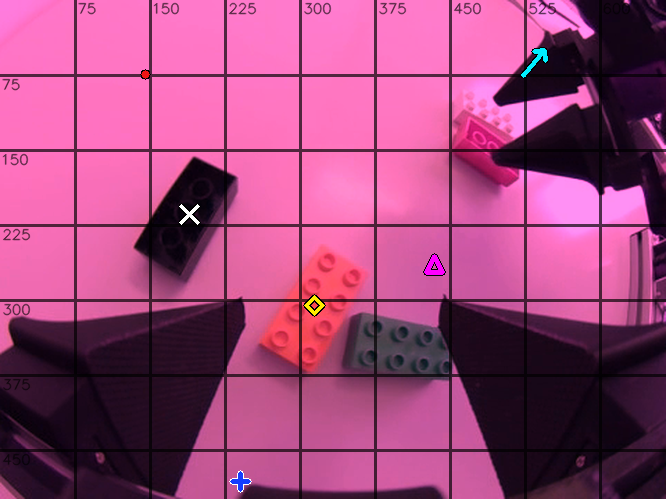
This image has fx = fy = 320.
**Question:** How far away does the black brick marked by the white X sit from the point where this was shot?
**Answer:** 6.3 inches, roughly.

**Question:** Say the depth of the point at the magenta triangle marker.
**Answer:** The point at the magenta triangle marker sits about 8.3 inches away.

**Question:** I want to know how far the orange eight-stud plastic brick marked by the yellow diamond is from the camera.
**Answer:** I'd estimate 6.4 inches.

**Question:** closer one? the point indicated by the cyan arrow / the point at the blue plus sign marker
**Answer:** That would be the point at the blue plus sign marker.

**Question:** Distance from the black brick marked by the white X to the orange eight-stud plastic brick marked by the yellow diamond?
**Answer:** Close to 3.3 inches.

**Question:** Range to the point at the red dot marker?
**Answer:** Estimated at 7.7 inches.

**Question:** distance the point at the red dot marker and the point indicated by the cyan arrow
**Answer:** I'd say 12.5 inches.

